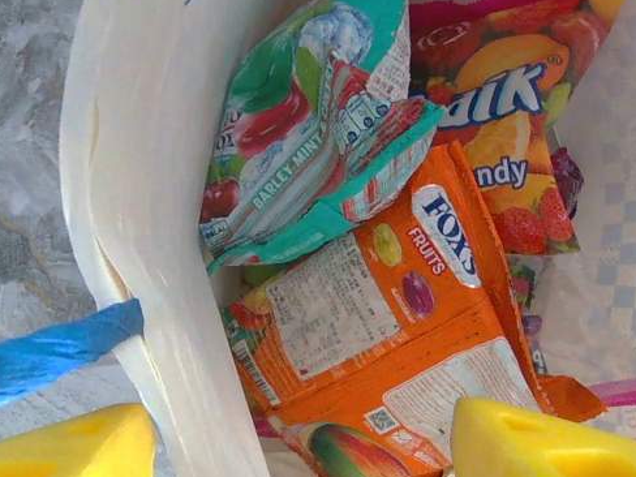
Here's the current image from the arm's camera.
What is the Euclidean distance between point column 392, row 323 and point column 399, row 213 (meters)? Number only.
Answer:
0.045
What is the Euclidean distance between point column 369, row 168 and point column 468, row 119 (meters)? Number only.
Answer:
0.063
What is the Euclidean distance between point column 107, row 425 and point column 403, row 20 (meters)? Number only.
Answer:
0.192
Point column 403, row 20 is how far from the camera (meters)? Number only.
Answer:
0.211
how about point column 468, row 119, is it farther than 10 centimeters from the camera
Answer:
yes
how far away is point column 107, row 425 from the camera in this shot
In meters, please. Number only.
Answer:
0.078
